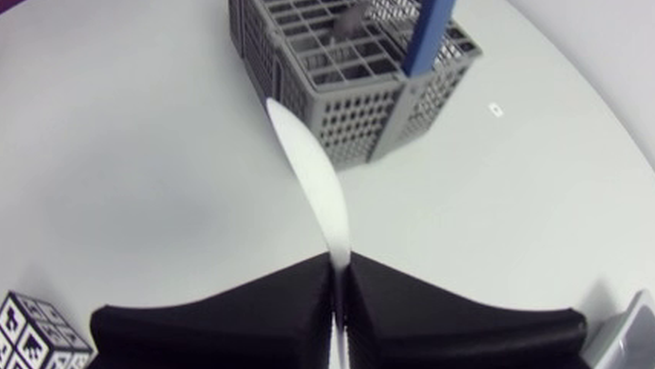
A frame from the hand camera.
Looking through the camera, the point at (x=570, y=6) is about 431 millimetres away.
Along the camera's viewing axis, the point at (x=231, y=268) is 260 millimetres out.
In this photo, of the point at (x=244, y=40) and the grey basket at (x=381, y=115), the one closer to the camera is the grey basket at (x=381, y=115).
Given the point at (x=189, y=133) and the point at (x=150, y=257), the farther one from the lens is the point at (x=189, y=133).
